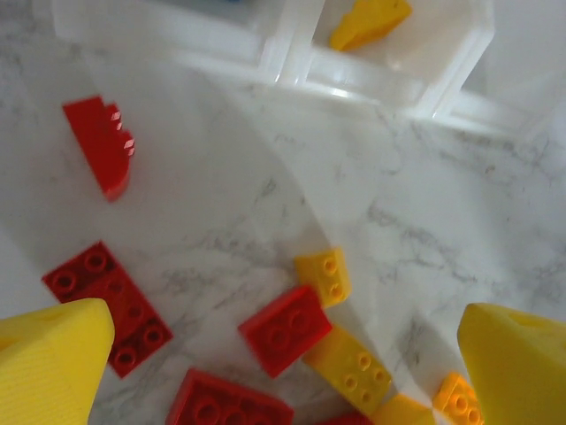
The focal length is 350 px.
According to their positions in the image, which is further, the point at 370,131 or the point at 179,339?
the point at 370,131

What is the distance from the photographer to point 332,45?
0.867 feet

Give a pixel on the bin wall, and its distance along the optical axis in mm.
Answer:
(285, 69), 210 mm

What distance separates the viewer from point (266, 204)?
23.4 centimetres

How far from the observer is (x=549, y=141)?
1.208 feet

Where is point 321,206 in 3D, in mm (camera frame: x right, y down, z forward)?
(28, -3, 250)

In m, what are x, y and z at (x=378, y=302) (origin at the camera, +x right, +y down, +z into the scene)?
(0.072, 0.068, 0.257)

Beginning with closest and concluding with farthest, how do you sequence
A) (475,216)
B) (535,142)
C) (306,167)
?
(306,167)
(475,216)
(535,142)

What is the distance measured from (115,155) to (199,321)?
0.348ft

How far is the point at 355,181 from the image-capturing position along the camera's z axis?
26.4cm

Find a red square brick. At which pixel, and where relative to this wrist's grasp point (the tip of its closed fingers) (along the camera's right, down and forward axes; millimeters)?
(287, 328), offset (3, 40, 111)

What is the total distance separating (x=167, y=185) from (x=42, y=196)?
65mm

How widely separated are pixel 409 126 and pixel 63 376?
11.39 inches

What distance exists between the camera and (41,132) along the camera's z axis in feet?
0.619

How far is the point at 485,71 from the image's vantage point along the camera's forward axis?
0.336 meters

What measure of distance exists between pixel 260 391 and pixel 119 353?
3.57 inches

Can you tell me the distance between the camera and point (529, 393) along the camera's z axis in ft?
0.228

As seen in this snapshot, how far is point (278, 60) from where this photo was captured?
205mm

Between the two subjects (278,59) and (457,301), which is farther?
(457,301)
